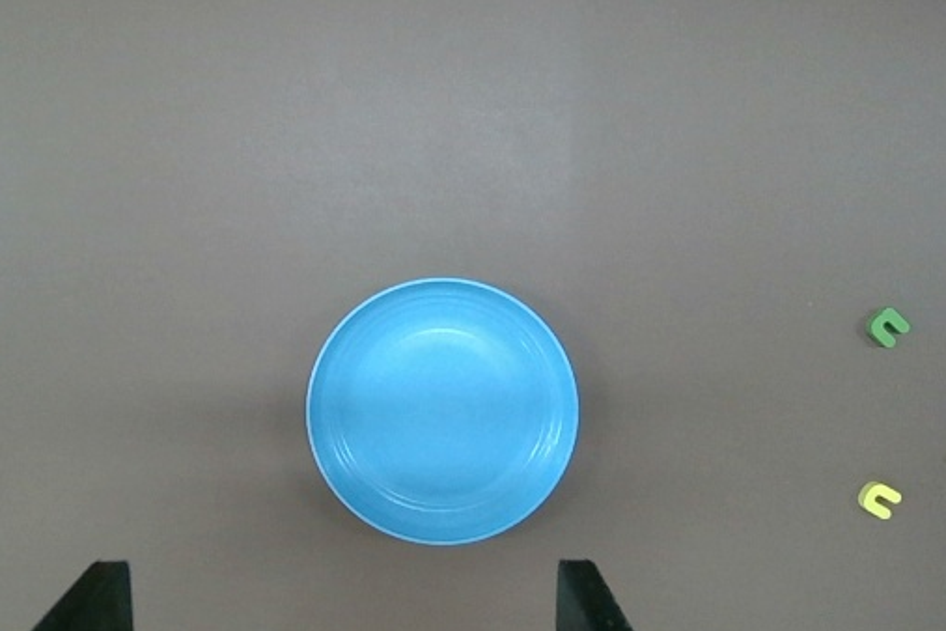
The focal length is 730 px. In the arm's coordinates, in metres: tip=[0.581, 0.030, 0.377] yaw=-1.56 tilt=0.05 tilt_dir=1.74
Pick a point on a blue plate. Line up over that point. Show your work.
Blue plate: at (443, 411)
Spot straight below the gripper: (402, 338)
Offset right in the image ≈ 0.028 m
Offset up in the image ≈ -0.055 m
Image right, in the arm's axes = (cos(yaw), sin(yaw)) = (cos(-1.56), sin(-1.56)) = (0.011, -1.000)
Image up, in the arm's axes = (-sin(yaw), cos(yaw)) = (1.000, 0.011)
Move = offset right · image right + offset up · image up = 0.028 · (0.011, -1.000) + (-0.055) · (1.000, 0.011) = (-0.055, -0.029) m
Goal = tip + move = (0.581, 0.030) + (-0.055, -0.029) = (0.526, 0.001) m
Distance to move = √((-0.055)² + (-0.029)²) = 0.062 m
Lined up already (within 0.02 m)? 0.062 ≥ 0.02, so no
